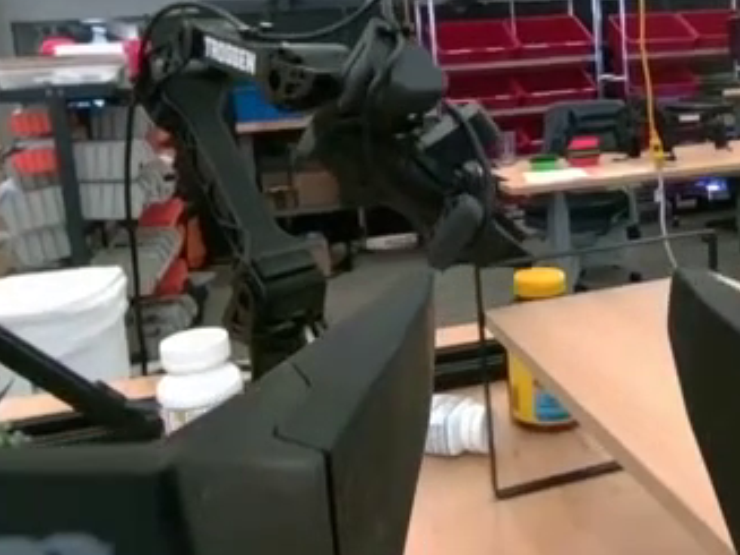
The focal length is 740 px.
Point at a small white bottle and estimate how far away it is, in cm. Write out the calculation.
Position in the image: (198, 383)
Endpoints: (156, 388), (232, 363)
Size in pixels = √((232 − 156)² + (388 − 363)²) = 80 px
Physical size ≈ 5.7 cm
Depth = focal length × physical size ÷ size in pixels = 740 × 5.7 ÷ 80 = 52.7 cm
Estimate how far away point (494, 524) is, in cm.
52.1
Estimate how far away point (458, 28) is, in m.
4.662
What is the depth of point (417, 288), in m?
0.097
